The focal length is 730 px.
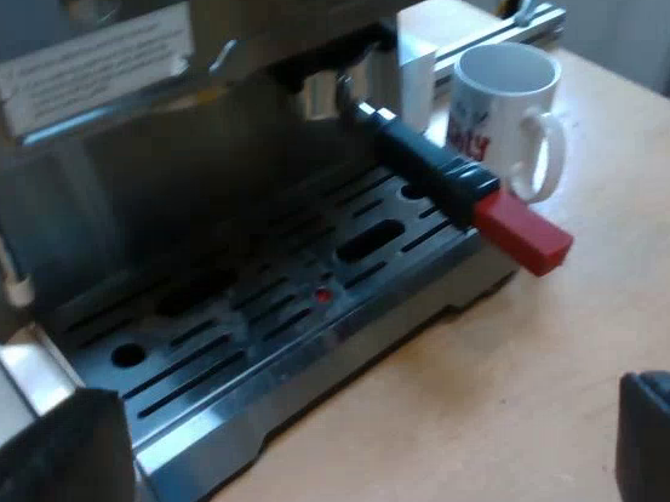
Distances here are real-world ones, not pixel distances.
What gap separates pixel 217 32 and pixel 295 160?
235 millimetres

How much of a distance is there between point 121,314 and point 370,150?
17.4cm

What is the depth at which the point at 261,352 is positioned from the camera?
413mm

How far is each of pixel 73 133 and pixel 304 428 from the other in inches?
9.66

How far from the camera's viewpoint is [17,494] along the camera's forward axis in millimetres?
84

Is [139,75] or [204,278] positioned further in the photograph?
[204,278]

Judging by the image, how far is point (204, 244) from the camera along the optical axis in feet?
1.57

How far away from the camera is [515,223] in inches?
13.58

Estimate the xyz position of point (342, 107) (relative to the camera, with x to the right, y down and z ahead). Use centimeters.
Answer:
(0.4, -7.9, 40.8)

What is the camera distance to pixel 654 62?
55.28 inches

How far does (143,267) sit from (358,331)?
0.463 feet

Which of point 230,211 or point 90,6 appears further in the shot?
point 230,211

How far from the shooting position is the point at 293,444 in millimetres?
433

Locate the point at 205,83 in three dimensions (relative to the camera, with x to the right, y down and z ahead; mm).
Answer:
(-49, -64, 285)

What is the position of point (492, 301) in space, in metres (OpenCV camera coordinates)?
(0.112, 0.036, 0.517)

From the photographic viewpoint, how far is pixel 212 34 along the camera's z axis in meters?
0.28

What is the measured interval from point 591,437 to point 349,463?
0.15m

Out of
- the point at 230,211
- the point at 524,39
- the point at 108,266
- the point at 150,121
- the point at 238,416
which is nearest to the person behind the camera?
the point at 238,416

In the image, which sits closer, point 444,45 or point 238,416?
point 238,416

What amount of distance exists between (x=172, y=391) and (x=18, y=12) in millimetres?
222

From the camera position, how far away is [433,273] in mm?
463

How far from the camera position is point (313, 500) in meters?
0.41

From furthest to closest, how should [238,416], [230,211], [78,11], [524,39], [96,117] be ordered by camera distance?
[524,39], [230,211], [238,416], [96,117], [78,11]
